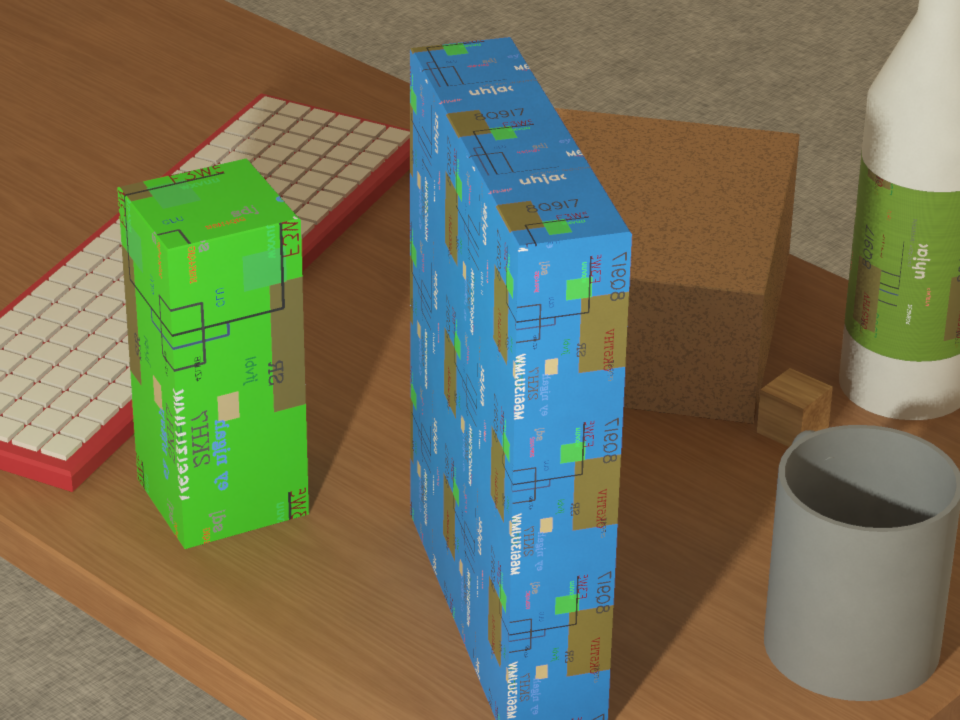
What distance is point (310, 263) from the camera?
5.558 ft

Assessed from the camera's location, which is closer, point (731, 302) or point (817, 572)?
point (817, 572)

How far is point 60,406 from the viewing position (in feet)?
5.033

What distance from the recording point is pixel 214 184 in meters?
1.406

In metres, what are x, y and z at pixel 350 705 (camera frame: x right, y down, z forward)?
(-0.064, 0.170, 1.349)

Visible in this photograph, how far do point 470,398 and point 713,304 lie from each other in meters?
0.263

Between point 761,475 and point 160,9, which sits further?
point 160,9

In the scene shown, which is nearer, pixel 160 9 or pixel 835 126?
pixel 160 9

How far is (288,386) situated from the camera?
1429mm

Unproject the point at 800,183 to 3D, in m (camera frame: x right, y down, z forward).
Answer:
(0.392, -0.216, 3.345)

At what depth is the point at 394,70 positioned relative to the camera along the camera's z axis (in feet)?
11.752

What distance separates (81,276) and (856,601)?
561 millimetres

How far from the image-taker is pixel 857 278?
1541 millimetres

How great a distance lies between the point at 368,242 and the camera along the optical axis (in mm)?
1721

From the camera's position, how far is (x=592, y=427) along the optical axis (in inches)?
48.54

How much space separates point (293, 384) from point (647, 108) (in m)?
2.123

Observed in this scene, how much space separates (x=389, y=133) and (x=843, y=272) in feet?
4.752
